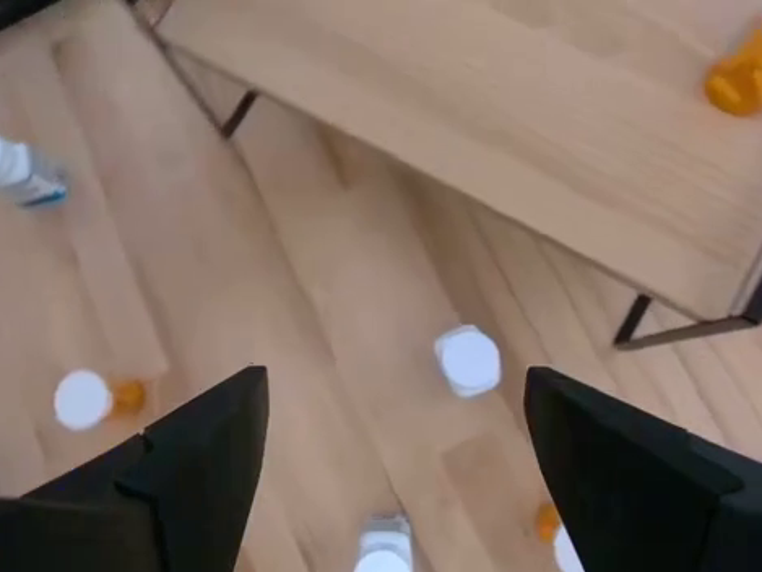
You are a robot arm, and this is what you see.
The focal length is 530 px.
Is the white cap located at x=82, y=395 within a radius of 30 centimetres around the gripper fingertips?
nope
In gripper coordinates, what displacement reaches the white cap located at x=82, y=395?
left by 22.0 centimetres, then down by 15.9 centimetres, then forward by 25.5 centimetres
